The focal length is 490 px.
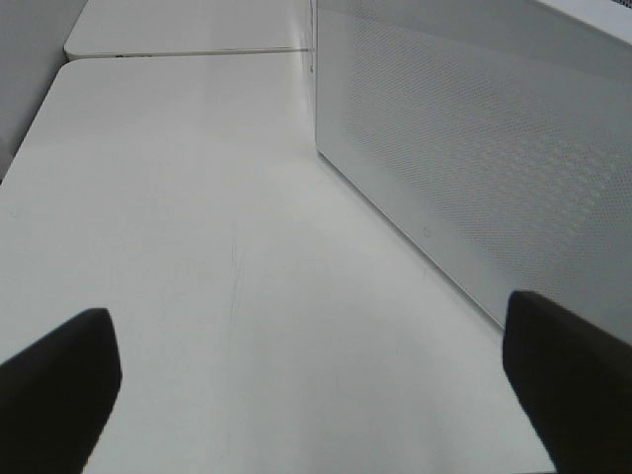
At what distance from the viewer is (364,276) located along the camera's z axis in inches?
16.87

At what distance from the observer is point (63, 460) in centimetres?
9.6

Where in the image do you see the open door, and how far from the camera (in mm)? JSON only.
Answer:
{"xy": [474, 159], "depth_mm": 335}

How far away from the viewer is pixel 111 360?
0.117 metres

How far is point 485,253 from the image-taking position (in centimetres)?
36.7

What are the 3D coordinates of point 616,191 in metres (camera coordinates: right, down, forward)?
(0.158, -0.013, 0.256)

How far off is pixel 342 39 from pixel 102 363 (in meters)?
0.355

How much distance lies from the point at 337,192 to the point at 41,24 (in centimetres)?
45.1

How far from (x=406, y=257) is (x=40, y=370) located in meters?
0.377

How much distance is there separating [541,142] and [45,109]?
56.1 centimetres

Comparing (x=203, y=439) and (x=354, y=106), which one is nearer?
(x=203, y=439)

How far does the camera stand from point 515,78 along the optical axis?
280mm

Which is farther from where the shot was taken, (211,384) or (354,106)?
(354,106)

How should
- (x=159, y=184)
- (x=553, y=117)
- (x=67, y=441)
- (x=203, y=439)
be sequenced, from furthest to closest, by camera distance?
(x=159, y=184)
(x=203, y=439)
(x=553, y=117)
(x=67, y=441)

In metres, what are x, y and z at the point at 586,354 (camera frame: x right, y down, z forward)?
(0.050, 0.025, 0.090)

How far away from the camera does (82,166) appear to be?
20.80 inches

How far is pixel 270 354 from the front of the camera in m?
0.381

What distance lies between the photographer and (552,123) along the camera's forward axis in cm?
27.3
